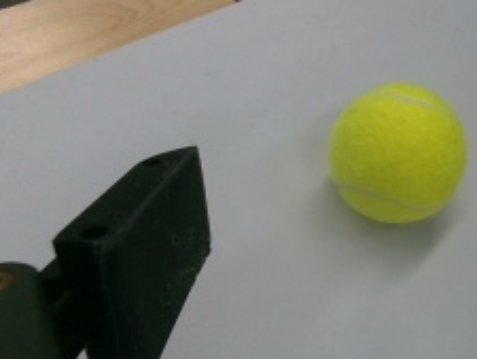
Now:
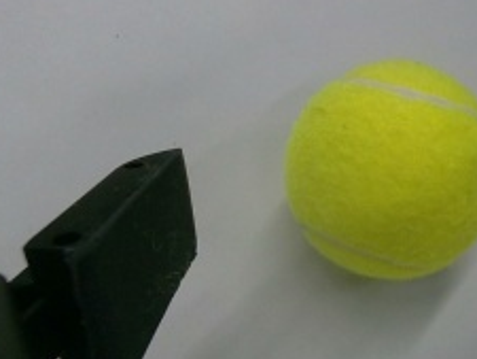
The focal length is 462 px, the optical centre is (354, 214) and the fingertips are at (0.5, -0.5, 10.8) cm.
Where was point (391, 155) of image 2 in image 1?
[397, 132]
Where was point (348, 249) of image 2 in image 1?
[370, 194]
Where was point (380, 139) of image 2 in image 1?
[390, 123]
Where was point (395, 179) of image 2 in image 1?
[399, 146]
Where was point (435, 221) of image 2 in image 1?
[424, 173]
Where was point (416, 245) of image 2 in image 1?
[412, 188]
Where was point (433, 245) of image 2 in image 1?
[423, 189]
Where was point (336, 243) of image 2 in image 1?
[362, 191]
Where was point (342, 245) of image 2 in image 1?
[366, 191]
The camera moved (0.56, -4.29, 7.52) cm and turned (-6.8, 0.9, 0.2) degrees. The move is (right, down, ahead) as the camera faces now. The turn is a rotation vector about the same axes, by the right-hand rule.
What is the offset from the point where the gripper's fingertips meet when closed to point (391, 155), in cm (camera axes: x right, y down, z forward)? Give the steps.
In image 1: (397, 132)
Lens distortion: small
Without the rotation = (397, 132) rotated by (6.8, -0.9, -0.2) degrees = (390, 74)
Disparity in y = 74 - 155 = -81 px
Pixels from centre = 74 - 214 = -140 px
Depth = (focal length · move down - pixels from centre · move ahead) / disparity = (462 · (-4.29) - (-140) · 7.52) / (-81) = (-1981.98 - (-1052.8)) / (-81) = -929.18 / (-81) = 11.5 cm
Right of the camera = (x - centre x) · depth / focal length = (391 - 354) · 11.5 / 462 = 0.9 cm
Down from the camera = (y - centre y) · depth / focal length = (155 - 214) · 11.5 / 462 = -1.5 cm
Offset = (right, down, depth) - fingertips = (0.9, -1.5, 11.5) - (0.5, -0.5, 10.8) = (0.4, -1.0, 0.7) cm
Would the fingertips close on that exact spot? maybe
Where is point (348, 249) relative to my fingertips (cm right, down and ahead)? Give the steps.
In image 1: (370, 194)
Lens distortion: small
Without the rotation = (370, 194) rotated by (6.8, -0.9, -0.2) degrees = (363, 138)
Disparity in y = 138 - 249 = -111 px
Pixels from centre = 138 - 214 = -76 px
Depth = (focal length · move down - pixels from centre · move ahead) / disparity = (462 · (-4.29) - (-76) · 7.52) / (-111) = (-1981.98 - (-571.52)) / (-111) = -1410.46 / (-111) = 12.7 cm
Right of the camera = (x - centre x) · depth / focal length = (348 - 354) · 12.7 / 462 = -0.2 cm
Down from the camera = (y - centre y) · depth / focal length = (249 - 214) · 12.7 / 462 = 1.0 cm
Offset = (right, down, depth) - fingertips = (-0.2, 1.0, 12.7) - (0.5, -0.5, 10.8) = (-0.7, 1.5, 1.9) cm
Would the fingertips close on that exact spot? no
